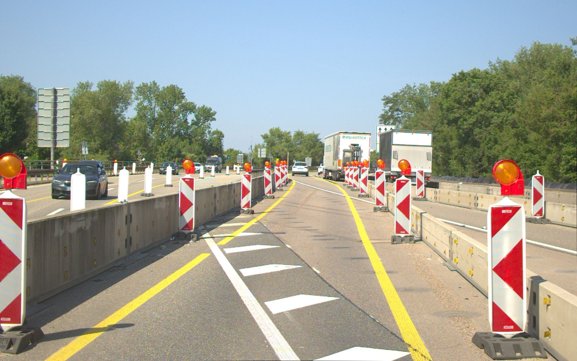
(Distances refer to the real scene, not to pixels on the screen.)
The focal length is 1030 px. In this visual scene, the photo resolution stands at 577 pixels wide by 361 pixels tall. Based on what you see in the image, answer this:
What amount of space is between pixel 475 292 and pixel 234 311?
3374 millimetres

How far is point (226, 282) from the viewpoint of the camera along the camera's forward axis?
42.8 ft

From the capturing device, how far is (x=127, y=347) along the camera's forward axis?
27.9 ft

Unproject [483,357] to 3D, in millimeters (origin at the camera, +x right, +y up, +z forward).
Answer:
(1588, -1445, 8308)

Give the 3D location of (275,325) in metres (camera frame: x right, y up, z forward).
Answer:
(-0.10, -1.40, 9.82)

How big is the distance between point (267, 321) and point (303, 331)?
2.39ft

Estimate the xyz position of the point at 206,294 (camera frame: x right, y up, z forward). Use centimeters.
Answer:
(-93, -135, 1191)

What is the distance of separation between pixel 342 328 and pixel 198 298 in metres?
2.34

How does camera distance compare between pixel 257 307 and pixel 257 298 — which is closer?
pixel 257 307

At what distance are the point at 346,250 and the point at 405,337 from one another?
899 centimetres

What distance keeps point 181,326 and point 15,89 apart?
2683 inches

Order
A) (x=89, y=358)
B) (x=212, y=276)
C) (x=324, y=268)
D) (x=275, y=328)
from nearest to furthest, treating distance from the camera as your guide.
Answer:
(x=89, y=358)
(x=275, y=328)
(x=212, y=276)
(x=324, y=268)

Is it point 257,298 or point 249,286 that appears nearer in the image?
point 257,298

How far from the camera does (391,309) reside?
1108cm

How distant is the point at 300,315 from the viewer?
1047cm

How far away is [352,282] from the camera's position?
13.4 m

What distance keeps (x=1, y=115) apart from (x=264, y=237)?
55.0 metres

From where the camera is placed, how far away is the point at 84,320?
9837 millimetres

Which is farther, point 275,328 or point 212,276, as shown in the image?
point 212,276

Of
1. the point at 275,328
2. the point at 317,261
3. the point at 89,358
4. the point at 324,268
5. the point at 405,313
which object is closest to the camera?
the point at 89,358

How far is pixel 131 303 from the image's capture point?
1104cm

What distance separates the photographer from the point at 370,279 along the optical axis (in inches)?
545

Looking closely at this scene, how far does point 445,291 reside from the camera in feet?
41.1
